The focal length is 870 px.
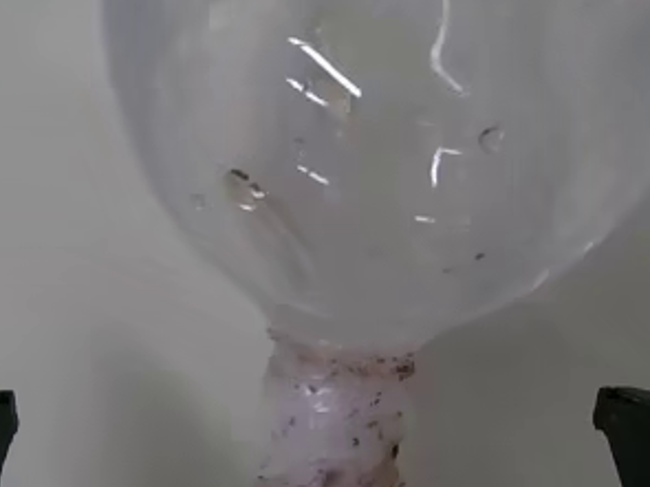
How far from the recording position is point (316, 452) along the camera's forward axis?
98mm

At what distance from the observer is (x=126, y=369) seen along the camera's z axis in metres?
0.125

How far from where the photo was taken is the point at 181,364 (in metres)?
0.125

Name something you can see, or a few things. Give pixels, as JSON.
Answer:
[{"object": "bowl", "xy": [408, 71]}]

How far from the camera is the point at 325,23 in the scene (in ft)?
0.378

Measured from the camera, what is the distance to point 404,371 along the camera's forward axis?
10.4 cm

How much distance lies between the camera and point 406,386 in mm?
102

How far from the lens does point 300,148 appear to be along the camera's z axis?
0.375 feet
